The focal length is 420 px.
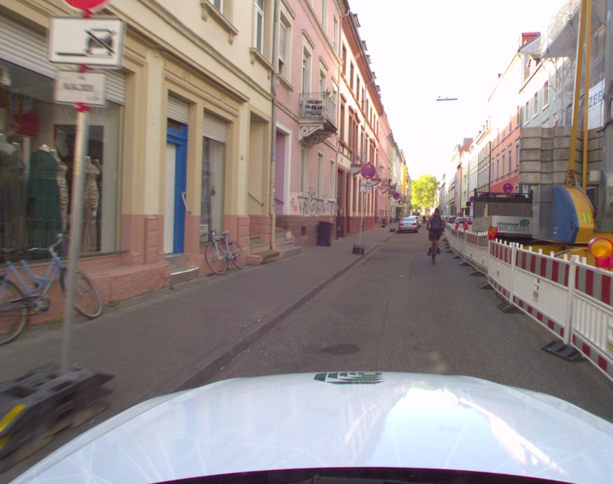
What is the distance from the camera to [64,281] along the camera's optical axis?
205 inches

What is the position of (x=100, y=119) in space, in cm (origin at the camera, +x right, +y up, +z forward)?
(-323, 195, 683)

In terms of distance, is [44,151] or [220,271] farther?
[220,271]

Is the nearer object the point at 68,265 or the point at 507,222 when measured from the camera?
the point at 68,265

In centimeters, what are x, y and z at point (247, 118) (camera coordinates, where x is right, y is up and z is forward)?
(-145, 311, 1053)

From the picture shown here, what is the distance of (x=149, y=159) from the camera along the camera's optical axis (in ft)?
23.0

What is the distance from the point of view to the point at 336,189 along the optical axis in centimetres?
2144

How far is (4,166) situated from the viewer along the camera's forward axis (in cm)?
532

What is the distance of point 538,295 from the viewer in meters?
5.38

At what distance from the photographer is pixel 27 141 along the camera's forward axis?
269 inches

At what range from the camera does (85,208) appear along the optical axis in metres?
7.32

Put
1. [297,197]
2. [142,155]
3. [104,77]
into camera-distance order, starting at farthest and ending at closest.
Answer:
[297,197] → [142,155] → [104,77]

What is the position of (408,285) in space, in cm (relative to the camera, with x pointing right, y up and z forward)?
(220, -89, 872)

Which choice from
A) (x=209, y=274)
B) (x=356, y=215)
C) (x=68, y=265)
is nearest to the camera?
(x=68, y=265)

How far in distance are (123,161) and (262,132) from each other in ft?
19.9

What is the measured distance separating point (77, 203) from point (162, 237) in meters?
1.41

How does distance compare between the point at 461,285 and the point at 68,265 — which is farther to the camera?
the point at 461,285

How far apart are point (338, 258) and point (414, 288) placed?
16.5ft

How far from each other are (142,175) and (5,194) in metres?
1.86

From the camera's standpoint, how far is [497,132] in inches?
1575

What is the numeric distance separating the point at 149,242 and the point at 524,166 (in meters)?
8.85

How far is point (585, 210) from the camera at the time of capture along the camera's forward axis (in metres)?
8.41

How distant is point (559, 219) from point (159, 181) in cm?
846
